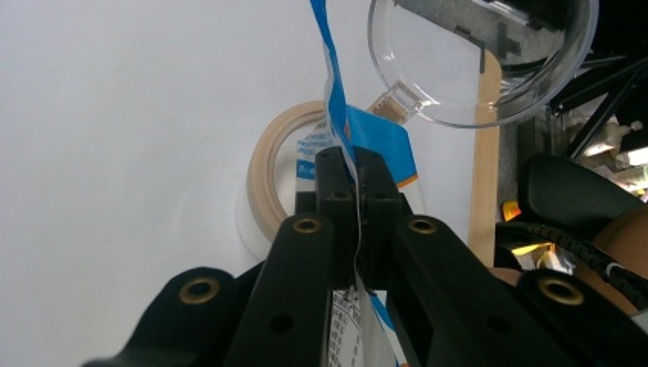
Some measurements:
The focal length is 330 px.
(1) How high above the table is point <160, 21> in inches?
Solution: 0.0 in
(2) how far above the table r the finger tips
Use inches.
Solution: 5.2 in
